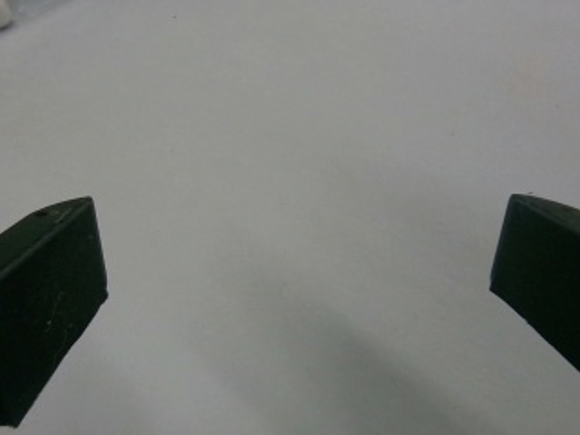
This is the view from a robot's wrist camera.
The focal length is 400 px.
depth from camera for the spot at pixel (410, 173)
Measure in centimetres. 19.3 cm.
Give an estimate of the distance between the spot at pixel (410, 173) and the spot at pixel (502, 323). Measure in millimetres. 78 mm.
